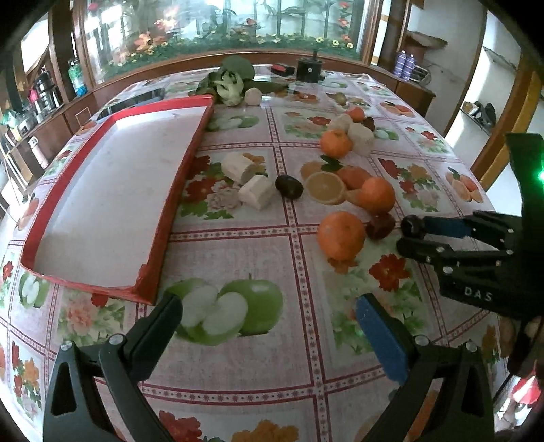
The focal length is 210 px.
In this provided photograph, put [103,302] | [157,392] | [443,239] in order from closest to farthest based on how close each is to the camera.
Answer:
1. [157,392]
2. [103,302]
3. [443,239]

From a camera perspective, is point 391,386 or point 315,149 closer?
point 391,386

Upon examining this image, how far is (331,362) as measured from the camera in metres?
0.115

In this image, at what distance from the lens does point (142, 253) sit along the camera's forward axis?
0.150 meters

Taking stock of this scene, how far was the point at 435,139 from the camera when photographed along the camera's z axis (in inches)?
11.38

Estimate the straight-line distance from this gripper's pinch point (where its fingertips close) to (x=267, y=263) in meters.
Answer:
0.028

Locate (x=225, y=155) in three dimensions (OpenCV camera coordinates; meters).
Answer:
(-0.050, -0.090, 0.223)

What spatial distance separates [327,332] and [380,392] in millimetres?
65

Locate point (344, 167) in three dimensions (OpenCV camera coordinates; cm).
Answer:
(8.8, -7.8, 22.3)

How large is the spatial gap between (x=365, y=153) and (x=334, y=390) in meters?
0.261

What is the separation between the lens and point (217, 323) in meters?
0.129

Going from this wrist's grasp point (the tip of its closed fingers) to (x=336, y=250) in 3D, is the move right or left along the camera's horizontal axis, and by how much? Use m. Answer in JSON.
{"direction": "right", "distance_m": 0.047}

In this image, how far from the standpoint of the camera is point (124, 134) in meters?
0.256

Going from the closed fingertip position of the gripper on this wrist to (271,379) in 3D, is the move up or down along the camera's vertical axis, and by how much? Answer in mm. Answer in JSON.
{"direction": "down", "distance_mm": 56}

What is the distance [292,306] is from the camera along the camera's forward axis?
13.8 cm

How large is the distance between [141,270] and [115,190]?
0.141 meters

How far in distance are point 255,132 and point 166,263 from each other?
0.197 metres

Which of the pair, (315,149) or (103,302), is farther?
(315,149)

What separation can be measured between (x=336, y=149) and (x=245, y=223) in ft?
0.448

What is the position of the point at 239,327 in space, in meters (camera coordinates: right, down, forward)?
(-0.020, 0.062, 0.128)

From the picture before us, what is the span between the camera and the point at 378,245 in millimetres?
169

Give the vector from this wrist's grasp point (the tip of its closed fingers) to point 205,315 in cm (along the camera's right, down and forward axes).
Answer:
(-4.3, 2.1, 0.1)

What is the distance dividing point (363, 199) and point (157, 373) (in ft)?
0.718

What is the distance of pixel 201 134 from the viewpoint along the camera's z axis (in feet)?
0.733

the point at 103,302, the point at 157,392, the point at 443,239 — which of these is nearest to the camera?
the point at 157,392

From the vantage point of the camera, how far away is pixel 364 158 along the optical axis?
23.8 cm

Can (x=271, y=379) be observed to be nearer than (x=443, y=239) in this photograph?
Yes
